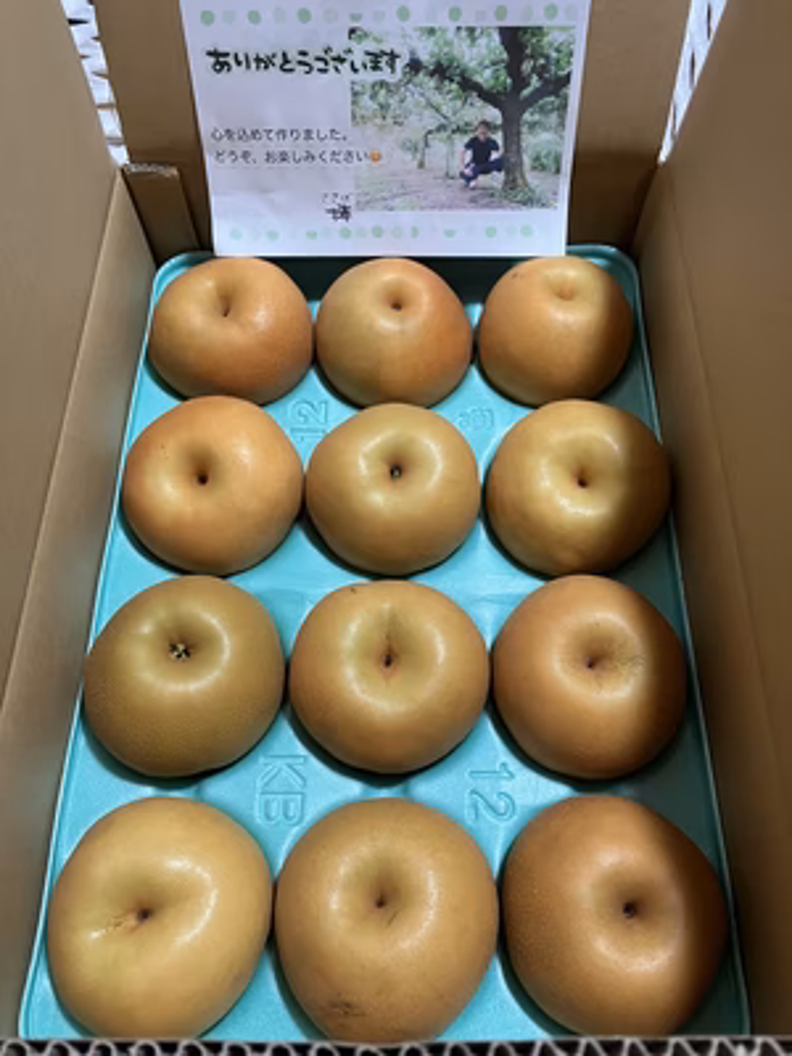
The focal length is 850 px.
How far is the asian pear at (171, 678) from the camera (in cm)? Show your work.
Edge pixels: (181, 576), (181, 779)
Actual size: about 9.9 cm
Size in pixels = 779 - 576 = 203 px
Depth = focal length * actual size / size in pixels = 850 * 9.9 / 203 = 41.5 cm
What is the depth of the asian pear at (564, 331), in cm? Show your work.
Edge pixels: (476, 335), (633, 335)
Actual size: about 9.4 cm
Size in pixels = 633 - 476 = 157 px
Depth = focal length * actual size / size in pixels = 850 * 9.4 / 157 = 50.9 cm
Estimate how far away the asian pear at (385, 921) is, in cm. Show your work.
Edge pixels: (385, 797), (385, 1044)
Actual size: about 10.6 cm
Size in pixels = 1044 - 797 = 247 px
Depth = focal length * actual size / size in pixels = 850 * 10.6 / 247 = 36.5 cm
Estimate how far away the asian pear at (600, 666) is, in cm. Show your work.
Edge pixels: (588, 575), (588, 781)
Actual size: about 9.7 cm
Size in pixels = 781 - 575 = 206 px
Depth = focal length * actual size / size in pixels = 850 * 9.7 / 206 = 40.0 cm
